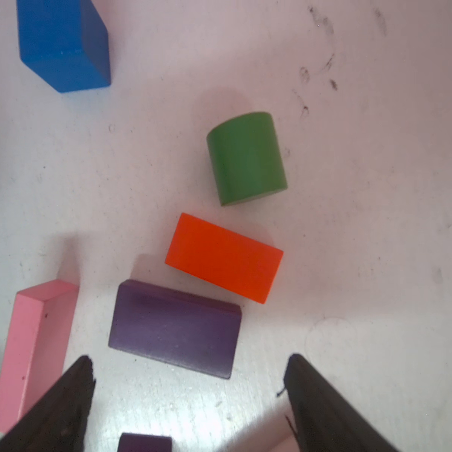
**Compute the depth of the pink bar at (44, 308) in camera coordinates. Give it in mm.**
approximately 117 mm

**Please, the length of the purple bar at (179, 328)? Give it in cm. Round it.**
approximately 6 cm

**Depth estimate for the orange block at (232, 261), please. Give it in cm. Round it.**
approximately 12 cm

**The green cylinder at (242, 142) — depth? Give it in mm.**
approximately 103 mm

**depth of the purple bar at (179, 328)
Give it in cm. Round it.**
approximately 12 cm

